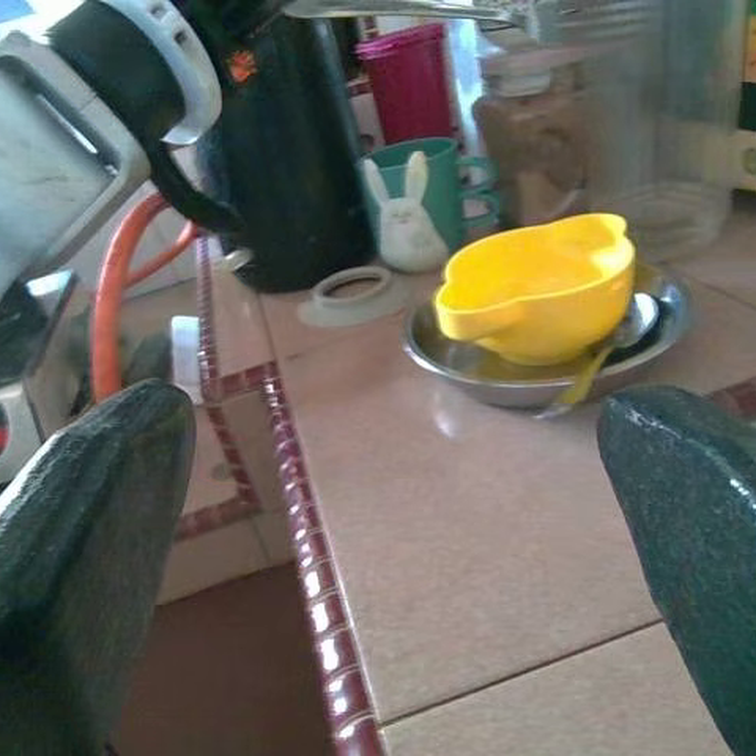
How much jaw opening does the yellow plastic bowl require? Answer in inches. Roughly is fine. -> 4
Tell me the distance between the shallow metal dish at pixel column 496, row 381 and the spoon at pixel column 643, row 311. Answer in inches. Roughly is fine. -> 4
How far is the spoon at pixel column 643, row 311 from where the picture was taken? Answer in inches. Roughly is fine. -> 14
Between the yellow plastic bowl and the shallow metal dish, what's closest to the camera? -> shallow metal dish
